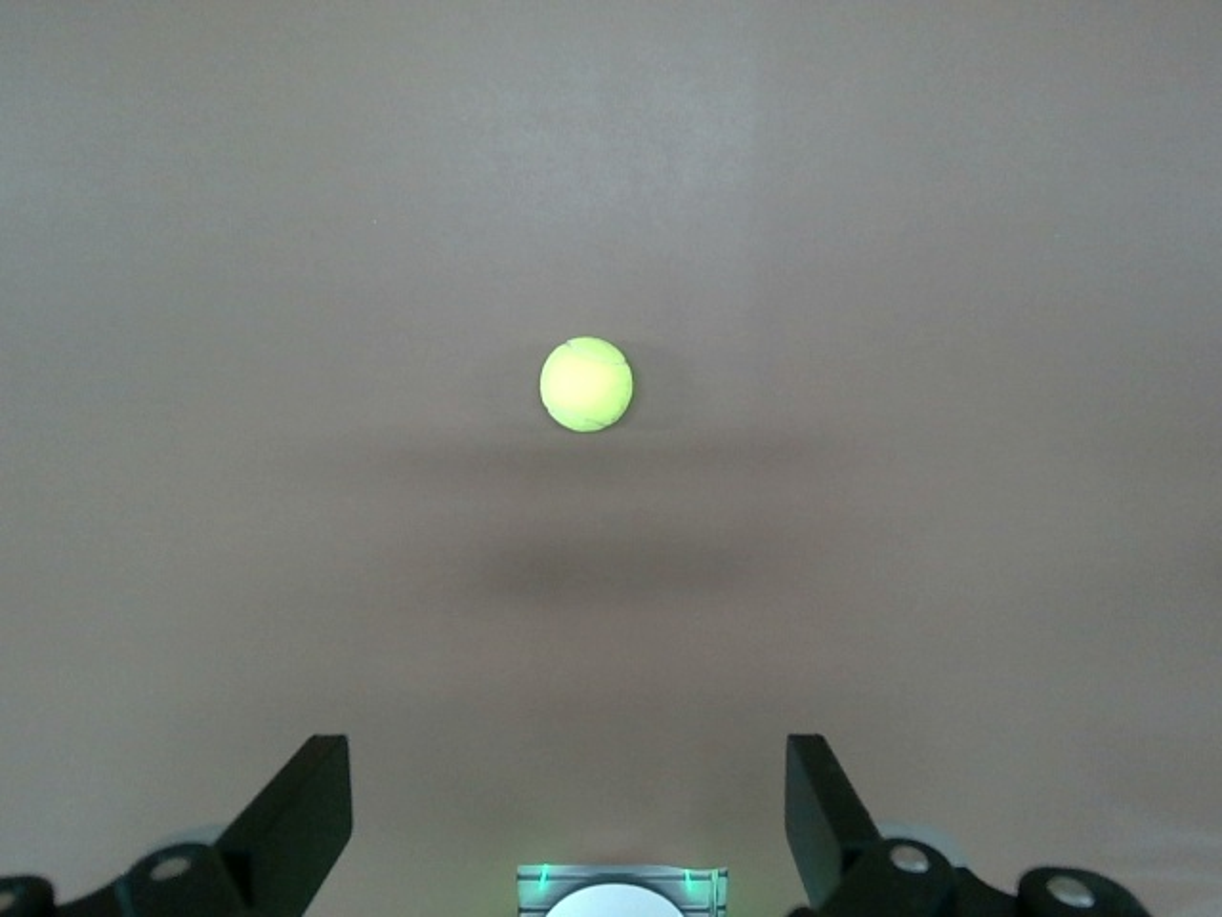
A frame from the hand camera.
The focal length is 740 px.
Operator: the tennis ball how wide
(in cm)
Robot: 6.3cm.
